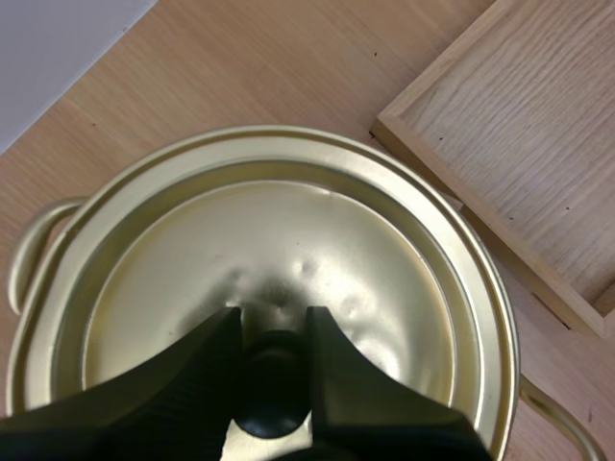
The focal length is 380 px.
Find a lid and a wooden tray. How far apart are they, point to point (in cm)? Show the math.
Lid: pixel (272, 221), depth ≈ 14.2 cm
Wooden tray: pixel (504, 122), depth ≈ 20.6 cm
Difference in the image plane ≈ 13.4 cm
Depth difference = 20.6 - 14.2 = 6.4 cm
Total distance = √(difference in the image plane² + depth difference²) = √(13.4² + 6.4²) = 14.8 cm
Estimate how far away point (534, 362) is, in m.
0.21
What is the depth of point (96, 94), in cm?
22.1
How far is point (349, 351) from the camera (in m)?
0.10
